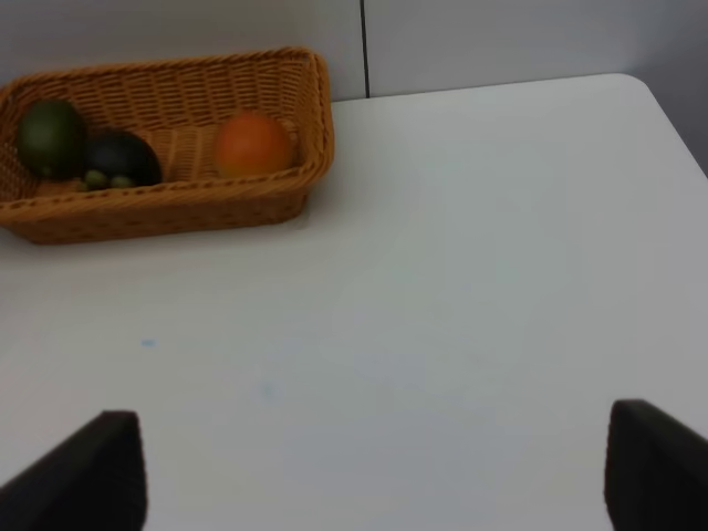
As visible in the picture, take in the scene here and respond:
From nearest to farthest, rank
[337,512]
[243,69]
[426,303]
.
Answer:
[337,512]
[426,303]
[243,69]

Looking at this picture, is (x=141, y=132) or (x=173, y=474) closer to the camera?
(x=173, y=474)

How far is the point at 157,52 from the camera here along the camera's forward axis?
627mm

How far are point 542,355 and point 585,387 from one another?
0.034m

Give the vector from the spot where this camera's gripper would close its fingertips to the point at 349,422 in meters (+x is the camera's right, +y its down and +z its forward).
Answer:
(-0.006, 0.065, 0.301)

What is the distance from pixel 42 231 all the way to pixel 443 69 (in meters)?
0.395

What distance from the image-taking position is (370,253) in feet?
1.723

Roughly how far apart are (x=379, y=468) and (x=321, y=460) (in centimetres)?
3.6

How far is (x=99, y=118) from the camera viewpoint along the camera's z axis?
634mm

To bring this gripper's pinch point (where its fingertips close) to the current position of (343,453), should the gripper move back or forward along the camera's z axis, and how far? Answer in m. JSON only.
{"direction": "forward", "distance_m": 0.287}

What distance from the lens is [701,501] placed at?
0.090 m

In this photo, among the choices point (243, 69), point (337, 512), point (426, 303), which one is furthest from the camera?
point (243, 69)

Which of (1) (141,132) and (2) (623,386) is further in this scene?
(1) (141,132)

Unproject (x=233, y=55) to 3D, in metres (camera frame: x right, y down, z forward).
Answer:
(-0.108, -0.197, 0.614)

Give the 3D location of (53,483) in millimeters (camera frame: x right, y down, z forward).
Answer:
(-40, 29, 92)

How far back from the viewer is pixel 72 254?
550mm

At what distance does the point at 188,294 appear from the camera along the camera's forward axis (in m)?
0.508

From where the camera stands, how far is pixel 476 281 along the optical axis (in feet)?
1.627

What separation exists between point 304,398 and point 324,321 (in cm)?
6.6

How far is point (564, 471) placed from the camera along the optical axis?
388 mm

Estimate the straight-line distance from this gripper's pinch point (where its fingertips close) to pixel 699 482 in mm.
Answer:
51

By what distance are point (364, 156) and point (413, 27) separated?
0.130m

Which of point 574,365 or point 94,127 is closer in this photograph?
point 574,365

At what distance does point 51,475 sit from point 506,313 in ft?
1.337

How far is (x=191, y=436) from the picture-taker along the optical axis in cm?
42.3

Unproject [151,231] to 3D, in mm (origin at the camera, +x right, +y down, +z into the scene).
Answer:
(-163, -32, 546)

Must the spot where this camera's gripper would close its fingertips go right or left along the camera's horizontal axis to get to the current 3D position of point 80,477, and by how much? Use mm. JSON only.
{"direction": "left", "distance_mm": 43}
